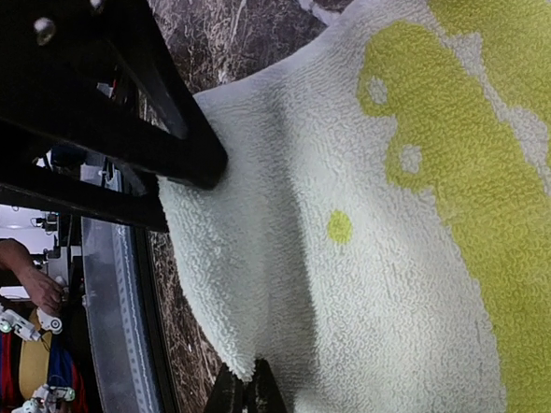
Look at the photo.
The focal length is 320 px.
How much should the hand move in the plane at right angles to the fingers to point right at the towel at 367,250? In centimeters, please. Use a full sentence.
Answer:
The in-plane displacement between the gripper axis and the towel at 367,250 amounts to 3.2 cm right and 4.4 cm up.
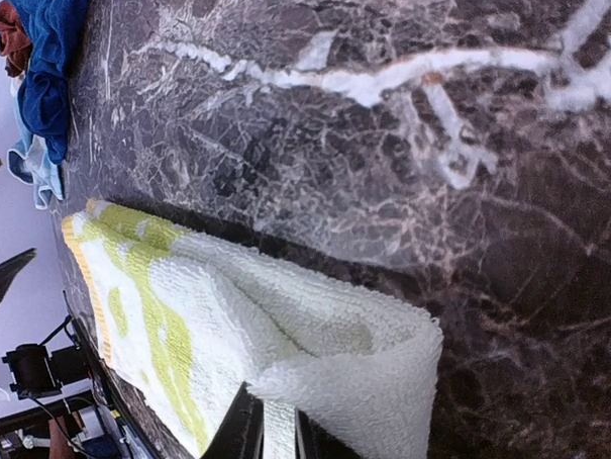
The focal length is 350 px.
How much should the hand move in the plane at right angles to the fingers to point right at the towel at 201,314? In centimeters, please. Use a full sentence.
Answer:
The in-plane displacement between the gripper axis and the towel at 201,314 amounts to 2.4 cm left and 1.6 cm up.
